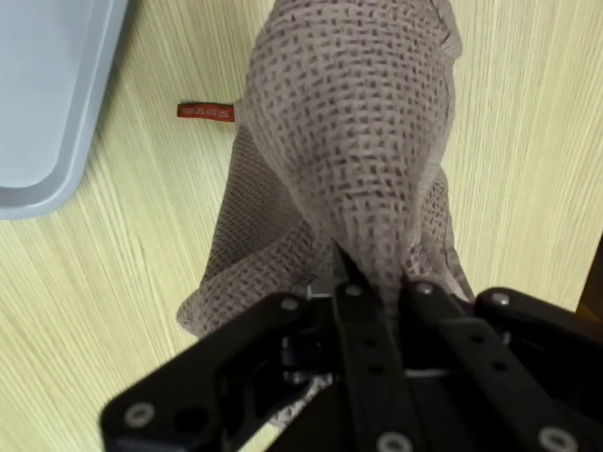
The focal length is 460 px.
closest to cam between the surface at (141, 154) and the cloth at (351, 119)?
the cloth at (351, 119)
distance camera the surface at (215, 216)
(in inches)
16.2 inches
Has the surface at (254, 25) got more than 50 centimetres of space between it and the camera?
no
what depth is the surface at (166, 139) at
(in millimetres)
359 millimetres
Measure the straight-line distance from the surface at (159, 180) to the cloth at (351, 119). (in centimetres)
27.4 centimetres
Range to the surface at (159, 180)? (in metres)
0.378 metres
